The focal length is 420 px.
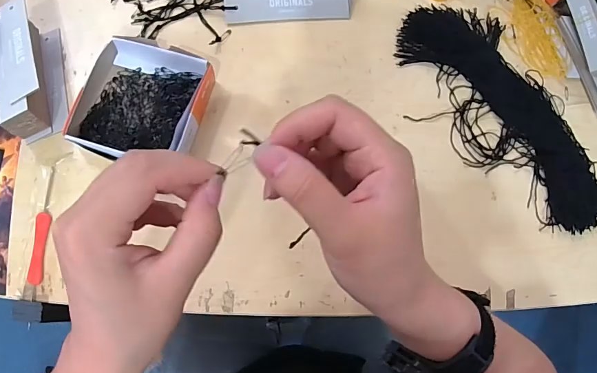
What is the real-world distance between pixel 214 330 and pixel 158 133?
0.799 ft

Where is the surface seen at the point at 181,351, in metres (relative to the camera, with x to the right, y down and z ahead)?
(-0.136, 0.194, 0.457)

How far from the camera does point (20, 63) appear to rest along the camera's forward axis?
0.993 feet

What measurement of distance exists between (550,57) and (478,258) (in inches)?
10.98

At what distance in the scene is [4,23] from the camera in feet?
1.03

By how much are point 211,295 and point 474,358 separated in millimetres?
208

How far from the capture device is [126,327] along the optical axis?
0.17m

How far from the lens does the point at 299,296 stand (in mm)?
342

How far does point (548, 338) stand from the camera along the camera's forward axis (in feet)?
3.89

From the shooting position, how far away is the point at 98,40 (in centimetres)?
37.6

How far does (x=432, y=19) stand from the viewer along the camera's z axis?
418mm

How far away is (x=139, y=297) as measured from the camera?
0.17m

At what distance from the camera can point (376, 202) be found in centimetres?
19.0

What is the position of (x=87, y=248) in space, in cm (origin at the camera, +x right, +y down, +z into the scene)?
(-8.7, 2.5, 15.9)

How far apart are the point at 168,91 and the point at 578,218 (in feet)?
1.44

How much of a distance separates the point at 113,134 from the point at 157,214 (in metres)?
0.16

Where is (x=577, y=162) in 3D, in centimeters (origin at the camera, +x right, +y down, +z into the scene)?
(31.6, -3.5, 40.1)
